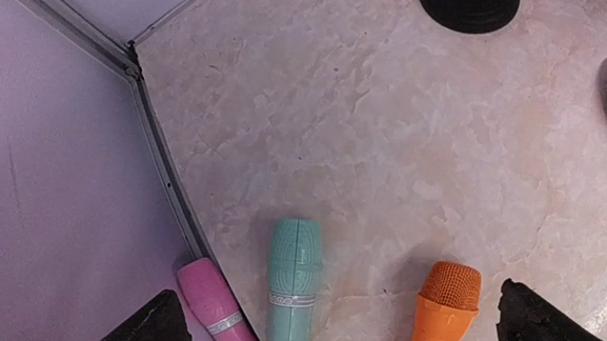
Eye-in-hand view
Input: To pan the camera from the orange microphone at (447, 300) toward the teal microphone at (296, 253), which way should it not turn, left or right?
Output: Right.
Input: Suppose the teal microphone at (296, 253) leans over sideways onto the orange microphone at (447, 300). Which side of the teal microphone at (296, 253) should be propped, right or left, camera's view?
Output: Right.
